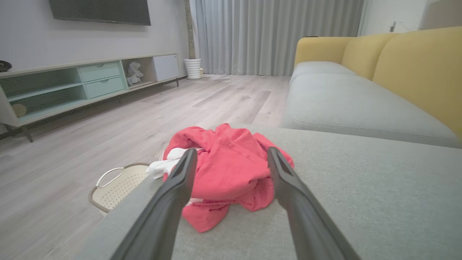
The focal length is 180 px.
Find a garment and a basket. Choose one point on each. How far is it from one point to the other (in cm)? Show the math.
Garment: at (231, 173), depth ≈ 23.0 cm
Basket: at (119, 184), depth ≈ 70.8 cm
Offset across the image ≈ 47.7 cm
Depth offset = 70.8 − 23.0 = 47.8 cm
Straight-line distance = √(offset across the image² + depth offset²) = √(47.7² + 47.8²) = 67.5 cm
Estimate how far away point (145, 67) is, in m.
2.329
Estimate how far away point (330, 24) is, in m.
2.996
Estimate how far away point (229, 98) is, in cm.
215.4
